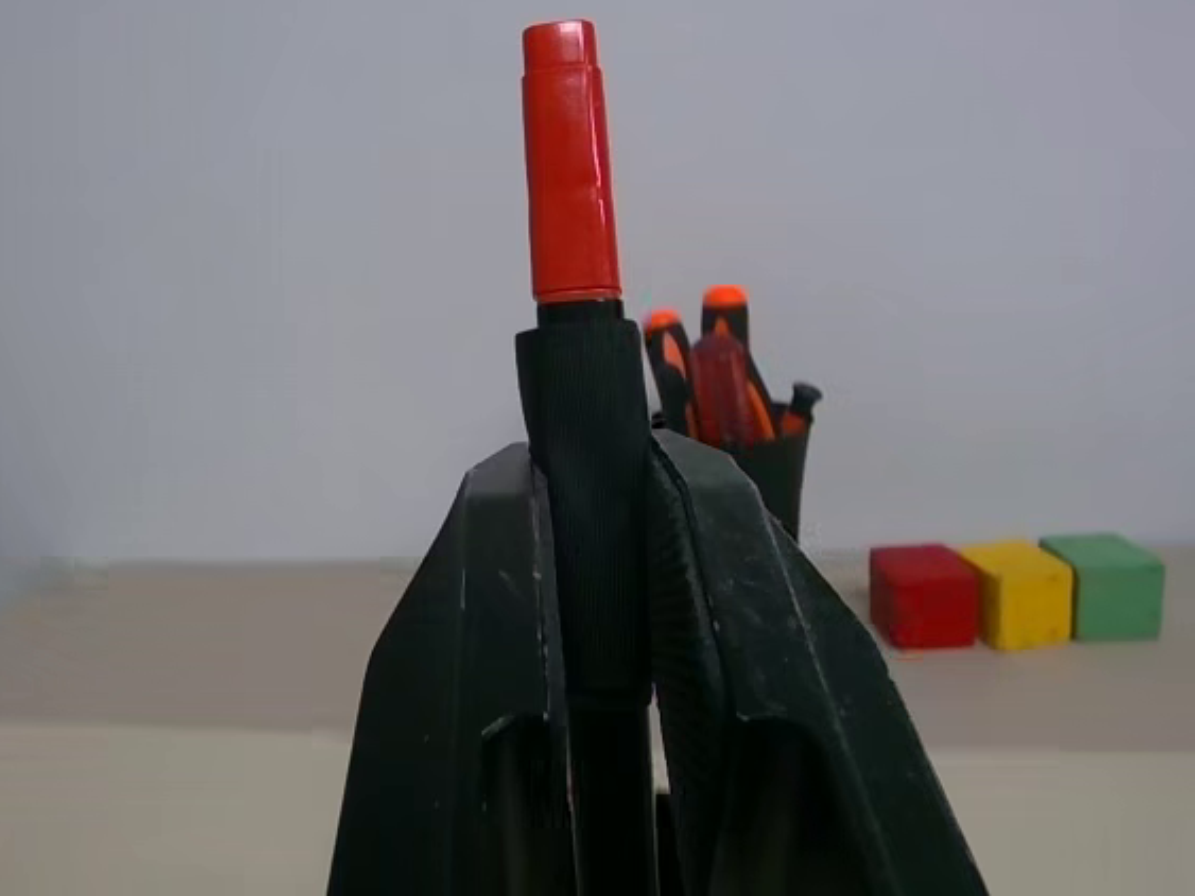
- Longest side of the red-capped marker — how long? (in mm) No need to be exact.
- about 34 millimeters
- Estimate the camera's range to the red-capped marker. (in mm) No need to be exact.
- about 98 millimeters
